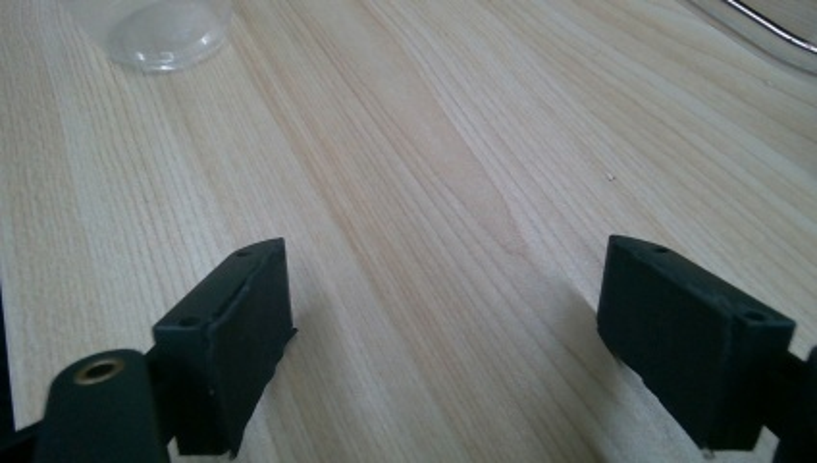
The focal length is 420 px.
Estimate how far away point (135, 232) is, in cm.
11.4
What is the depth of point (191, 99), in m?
0.139
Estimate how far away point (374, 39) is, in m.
0.154
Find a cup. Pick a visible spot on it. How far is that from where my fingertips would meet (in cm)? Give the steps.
Where the fingertips would meet: pixel (440, 255), depth ≈ 11.2 cm
Cup: pixel (157, 35), depth ≈ 14.9 cm
Ahead = object depth - fingertip depth = 14.9 - 11.2 = 3.7 cm
Right of the fingertips ≈ -9.9 cm
Down from the fingertips ≈ -7.7 cm
Straight-line distance = √(ahead² + right² + down²) = √(3.7² + (-9.9)² + (-7.7)²) = 13.1 cm
